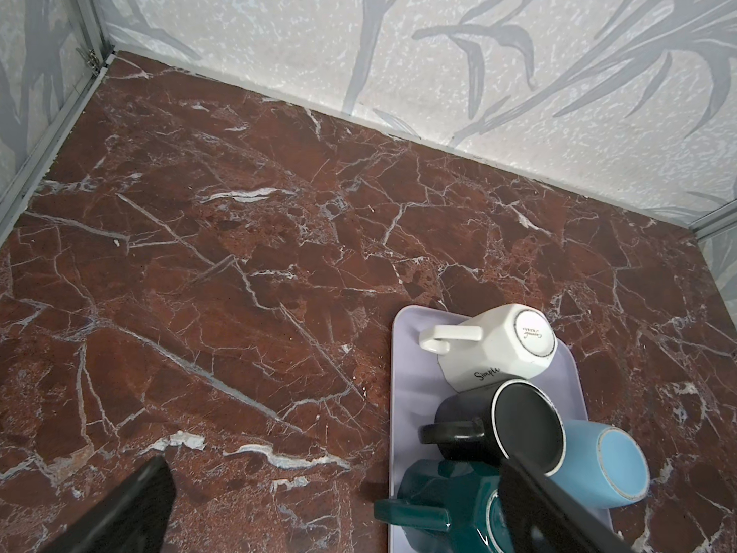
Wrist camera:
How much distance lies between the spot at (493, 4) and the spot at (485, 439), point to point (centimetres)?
Just about 50.4 cm.
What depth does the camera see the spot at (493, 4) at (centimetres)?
47.4 cm, roughly.
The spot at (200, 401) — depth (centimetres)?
The camera is 32.0 cm from the spot at (200, 401).
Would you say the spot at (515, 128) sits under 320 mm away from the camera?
no
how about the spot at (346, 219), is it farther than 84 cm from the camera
no
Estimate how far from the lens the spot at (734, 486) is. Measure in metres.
That's 0.520 m.
